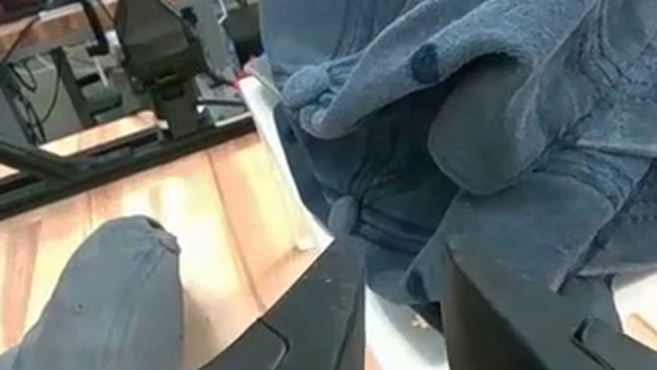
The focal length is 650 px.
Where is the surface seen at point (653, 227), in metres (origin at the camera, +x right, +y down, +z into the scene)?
(0.100, 0.013, 0.197)

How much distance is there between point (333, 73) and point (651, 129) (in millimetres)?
96

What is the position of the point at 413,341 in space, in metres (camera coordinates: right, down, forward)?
(0.029, 0.053, 0.223)

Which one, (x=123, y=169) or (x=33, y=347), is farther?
(x=123, y=169)

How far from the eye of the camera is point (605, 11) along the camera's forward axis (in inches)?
6.52

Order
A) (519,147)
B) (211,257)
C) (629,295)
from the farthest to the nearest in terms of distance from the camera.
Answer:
1. (211,257)
2. (629,295)
3. (519,147)

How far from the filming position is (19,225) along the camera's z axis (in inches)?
28.25

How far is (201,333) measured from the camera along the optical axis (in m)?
0.498

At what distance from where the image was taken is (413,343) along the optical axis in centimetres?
22.2

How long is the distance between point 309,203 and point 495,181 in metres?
0.138

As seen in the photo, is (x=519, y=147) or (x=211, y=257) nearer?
(x=519, y=147)

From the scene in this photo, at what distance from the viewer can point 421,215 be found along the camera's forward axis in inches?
8.77

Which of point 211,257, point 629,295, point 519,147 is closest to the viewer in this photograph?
point 519,147

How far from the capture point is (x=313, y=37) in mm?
242

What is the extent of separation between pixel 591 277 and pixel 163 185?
22.94 inches

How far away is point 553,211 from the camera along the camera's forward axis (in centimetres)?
15.7

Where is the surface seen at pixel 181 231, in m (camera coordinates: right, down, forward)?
(-0.139, 0.044, 0.630)

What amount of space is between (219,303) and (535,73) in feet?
1.417

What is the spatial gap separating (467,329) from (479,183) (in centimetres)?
7.4

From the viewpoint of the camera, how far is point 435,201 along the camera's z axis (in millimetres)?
220

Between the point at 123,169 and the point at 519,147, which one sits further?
the point at 123,169

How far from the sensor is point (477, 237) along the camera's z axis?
15.9 cm
